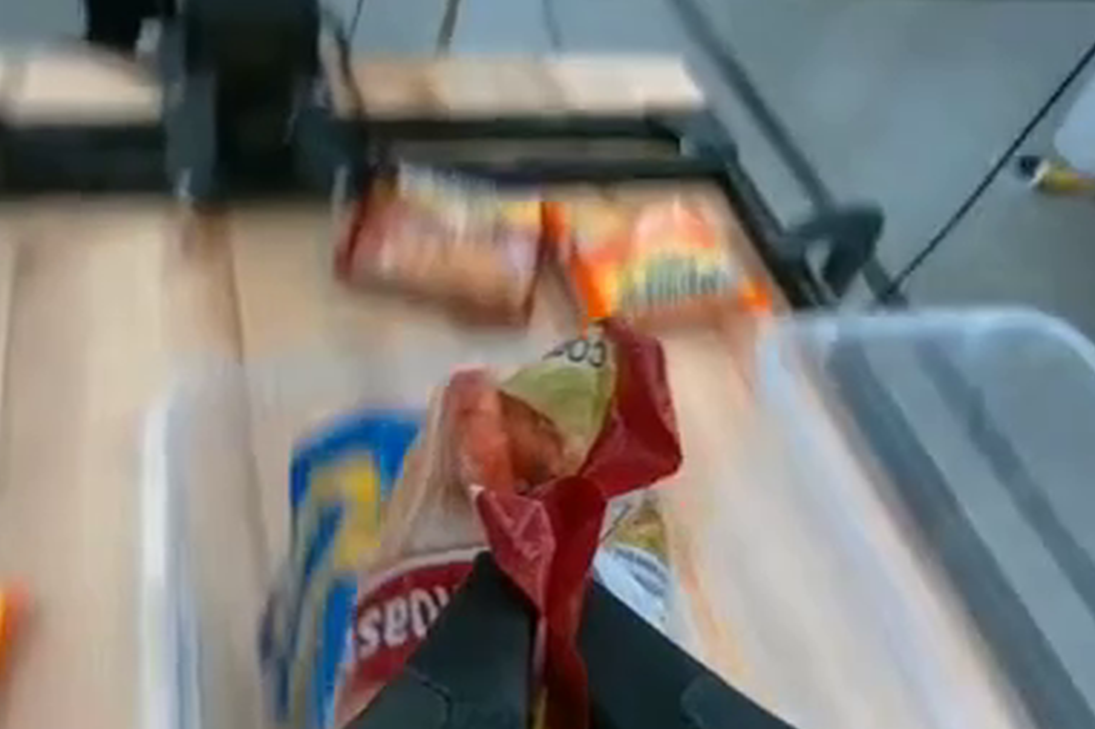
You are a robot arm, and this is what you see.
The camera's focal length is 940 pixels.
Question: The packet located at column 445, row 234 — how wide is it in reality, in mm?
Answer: 130

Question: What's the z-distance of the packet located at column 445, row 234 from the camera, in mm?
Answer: 625

